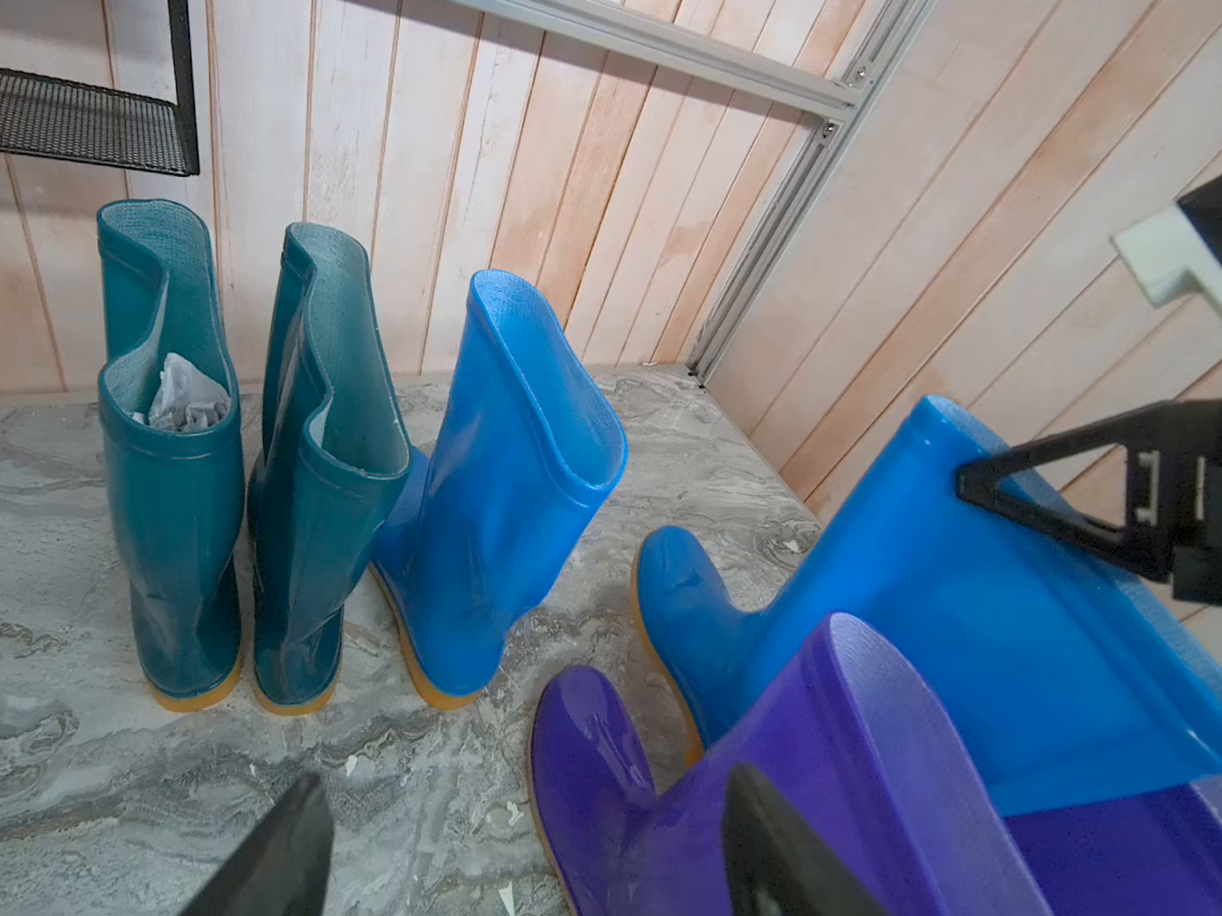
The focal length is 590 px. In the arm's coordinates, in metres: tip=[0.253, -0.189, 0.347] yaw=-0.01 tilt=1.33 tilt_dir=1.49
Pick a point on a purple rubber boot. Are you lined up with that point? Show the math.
Purple rubber boot: at (848, 735)
Spot straight below the gripper: below the picture
Offset right in the picture ~ 0.144 m
Offset up in the picture ~ 0.059 m
Picture right, in the arm's axes = (cos(yaw), sin(yaw)) = (cos(-0.01), sin(-0.01)) = (1.000, -0.010)
Picture up, in the arm's axes = (-sin(yaw), cos(yaw)) = (0.010, 1.000)
Move = offset right * picture right + offset up * picture up = 0.144 * (1.000, -0.010) + 0.059 * (0.010, 1.000) = (0.145, 0.058) m
New position = tip + move = (0.253, -0.189) + (0.145, 0.058) = (0.398, -0.131) m
Distance to move = sqrt(0.145**2 + 0.058**2) = 0.156 m
Lined up (within 0.02 m)? 0.156 >= 0.02, so no
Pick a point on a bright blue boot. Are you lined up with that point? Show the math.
Bright blue boot: at (1093, 705)
Spot straight below the gripper: below the picture
Offset right in the picture ~ 0.272 m
Offset up in the picture ~ 0.085 m
Picture right, in the arm's axes = (cos(yaw), sin(yaw)) = (cos(-0.01), sin(-0.01)) = (1.000, -0.010)
Picture up, in the arm's axes = (-sin(yaw), cos(yaw)) = (0.010, 1.000)
Move = offset right * picture right + offset up * picture up = 0.272 * (1.000, -0.010) + 0.085 * (0.010, 1.000) = (0.273, 0.082) m
New position = tip + move = (0.253, -0.189) + (0.273, 0.082) = (0.526, -0.107) m
Distance to move = sqrt(0.273**2 + 0.082**2) = 0.285 m
Lined up (within 0.02 m)? 0.285 >= 0.02, so no
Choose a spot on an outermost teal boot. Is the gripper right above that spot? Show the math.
Outermost teal boot: at (171, 476)
Spot straight below the gripper: below the picture
Offset right in the picture ~ -0.116 m
Offset up in the picture ~ 0.126 m
Picture right, in the arm's axes = (cos(yaw), sin(yaw)) = (cos(-0.01), sin(-0.01)) = (1.000, -0.010)
Picture up, in the arm's axes = (-sin(yaw), cos(yaw)) = (0.010, 1.000)
Move = offset right * picture right + offset up * picture up = -0.116 * (1.000, -0.010) + 0.126 * (0.010, 1.000) = (-0.115, 0.127) m
New position = tip + move = (0.253, -0.189) + (-0.115, 0.127) = (0.138, -0.062) m
Distance to move = sqrt((-0.115)**2 + 0.127**2) = 0.171 m
Lined up (within 0.02 m)? 0.171 >= 0.02, so no
